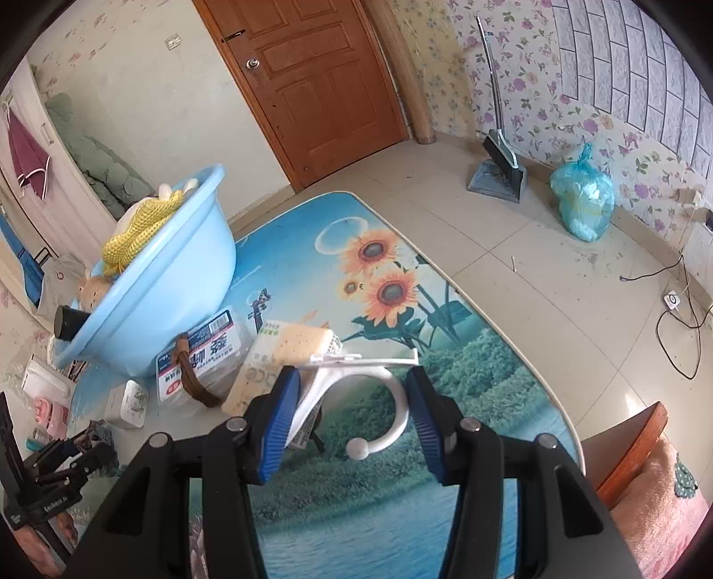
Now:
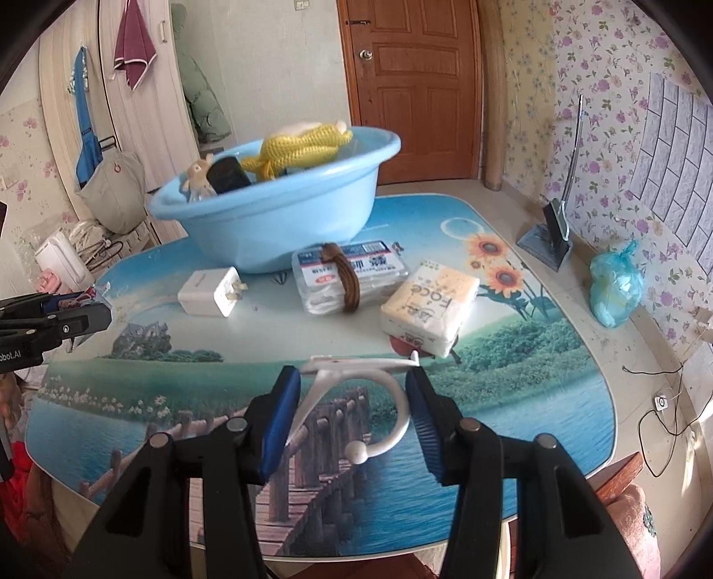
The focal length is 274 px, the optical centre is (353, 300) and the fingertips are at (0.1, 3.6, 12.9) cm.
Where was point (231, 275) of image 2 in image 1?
[131, 388]
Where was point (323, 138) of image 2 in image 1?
[145, 220]
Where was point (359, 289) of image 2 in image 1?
[204, 387]
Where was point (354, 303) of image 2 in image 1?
[210, 400]
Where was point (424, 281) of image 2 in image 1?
[260, 359]
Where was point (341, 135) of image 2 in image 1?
[165, 202]
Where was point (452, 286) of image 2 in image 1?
[292, 356]
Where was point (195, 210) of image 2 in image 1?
[73, 352]
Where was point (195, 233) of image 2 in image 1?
[95, 360]
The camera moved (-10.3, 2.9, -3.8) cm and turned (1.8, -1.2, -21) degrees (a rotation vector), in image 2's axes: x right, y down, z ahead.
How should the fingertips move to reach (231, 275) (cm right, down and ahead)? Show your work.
Match in image 1: (131, 388)
Lens distortion: too large to triangulate
Depth ≈ 21.1 cm
Right of the camera ≈ -10.0 cm
Down from the camera ≈ -2.1 cm
From the fingertips = (right, down, depth) - fingertips = (-10.0, -2.1, 21.1) - (0.1, 3.6, 12.9) = (-10.1, -5.7, 8.2) cm
Would the fingertips close on that exact spot? no
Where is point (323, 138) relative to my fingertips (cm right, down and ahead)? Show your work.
Match in image 1: (145, 220)
Lens distortion: too large to triangulate
Depth ≈ 21.5 cm
Right of the camera ≈ -2.7 cm
Down from the camera ≈ -14.6 cm
From the fingertips = (right, down, depth) - fingertips = (-2.7, -14.6, 21.5) - (0.1, 3.6, 12.9) = (-2.8, -18.2, 8.6) cm
Would the fingertips close on that exact spot? no
